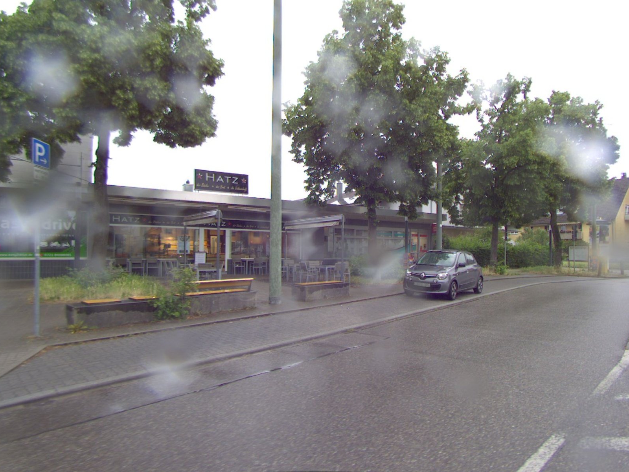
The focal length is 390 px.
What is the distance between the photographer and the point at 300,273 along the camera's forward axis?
18.0 m

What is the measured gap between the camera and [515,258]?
108 feet

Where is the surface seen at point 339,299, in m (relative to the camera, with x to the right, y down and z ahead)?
(0.71, 1.74, 11.05)

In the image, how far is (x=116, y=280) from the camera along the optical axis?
1182cm

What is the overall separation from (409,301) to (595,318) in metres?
5.77

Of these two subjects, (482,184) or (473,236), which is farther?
(473,236)

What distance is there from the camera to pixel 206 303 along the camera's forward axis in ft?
28.8

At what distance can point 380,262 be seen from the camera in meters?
17.9

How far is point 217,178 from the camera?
1953 cm

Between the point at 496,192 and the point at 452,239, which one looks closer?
the point at 496,192

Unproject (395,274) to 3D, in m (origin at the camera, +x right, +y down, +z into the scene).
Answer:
(3.82, 1.76, 18.23)

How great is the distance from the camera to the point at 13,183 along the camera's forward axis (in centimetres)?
1500

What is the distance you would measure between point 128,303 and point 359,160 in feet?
43.5

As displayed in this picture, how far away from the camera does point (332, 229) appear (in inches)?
963

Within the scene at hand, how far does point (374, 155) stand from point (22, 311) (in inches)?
561

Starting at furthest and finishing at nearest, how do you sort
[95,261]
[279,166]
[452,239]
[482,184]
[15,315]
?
1. [452,239]
2. [482,184]
3. [95,261]
4. [279,166]
5. [15,315]

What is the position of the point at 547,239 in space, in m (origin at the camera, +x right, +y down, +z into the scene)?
(19.00, 0.28, 31.34)

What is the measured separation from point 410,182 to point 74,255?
14576mm

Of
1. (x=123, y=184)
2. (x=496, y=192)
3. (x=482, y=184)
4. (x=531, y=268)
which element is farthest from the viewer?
(x=531, y=268)

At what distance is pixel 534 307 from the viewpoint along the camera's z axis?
33.1 ft

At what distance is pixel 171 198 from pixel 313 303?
10909mm

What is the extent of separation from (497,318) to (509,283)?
361 inches

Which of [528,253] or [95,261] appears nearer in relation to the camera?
[95,261]
